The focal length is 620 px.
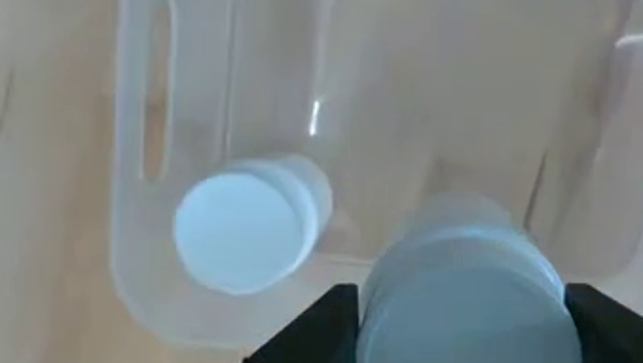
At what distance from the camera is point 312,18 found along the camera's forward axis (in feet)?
0.815

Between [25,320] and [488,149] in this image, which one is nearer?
[488,149]

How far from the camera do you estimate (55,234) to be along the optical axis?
0.265 meters

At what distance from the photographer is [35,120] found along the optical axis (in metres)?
0.261

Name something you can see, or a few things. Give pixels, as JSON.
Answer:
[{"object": "clear basket", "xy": [477, 103]}]

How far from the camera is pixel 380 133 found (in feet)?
0.819

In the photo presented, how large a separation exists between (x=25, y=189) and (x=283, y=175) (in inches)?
5.06

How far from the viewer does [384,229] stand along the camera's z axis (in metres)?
0.253

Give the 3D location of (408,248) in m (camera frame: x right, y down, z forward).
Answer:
(0.014, 0.011, 0.099)

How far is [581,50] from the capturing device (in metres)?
0.239

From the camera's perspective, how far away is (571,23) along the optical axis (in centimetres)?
23.9

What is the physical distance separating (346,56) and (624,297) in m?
0.155

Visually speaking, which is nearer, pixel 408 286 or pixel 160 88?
pixel 408 286

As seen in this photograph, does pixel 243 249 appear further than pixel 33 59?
No

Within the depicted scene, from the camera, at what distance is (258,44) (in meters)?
0.251

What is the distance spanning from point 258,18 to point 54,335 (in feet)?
0.506

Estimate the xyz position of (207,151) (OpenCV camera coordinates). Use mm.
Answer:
(-44, -12, 256)
